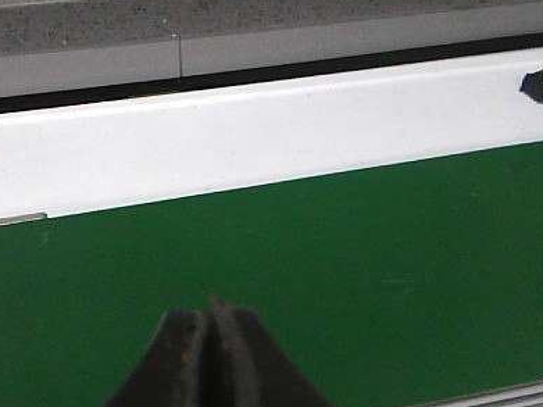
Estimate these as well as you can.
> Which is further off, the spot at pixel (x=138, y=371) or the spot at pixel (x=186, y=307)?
spot at pixel (x=186, y=307)
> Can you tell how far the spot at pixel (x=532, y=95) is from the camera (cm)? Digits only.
58.3
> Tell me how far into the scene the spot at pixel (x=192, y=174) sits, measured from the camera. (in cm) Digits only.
50.6
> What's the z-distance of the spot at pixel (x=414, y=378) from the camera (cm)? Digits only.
32.6
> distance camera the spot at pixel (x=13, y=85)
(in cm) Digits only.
53.4
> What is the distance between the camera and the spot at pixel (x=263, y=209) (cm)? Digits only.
39.3
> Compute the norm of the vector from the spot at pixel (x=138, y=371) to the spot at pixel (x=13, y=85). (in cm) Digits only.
49.6
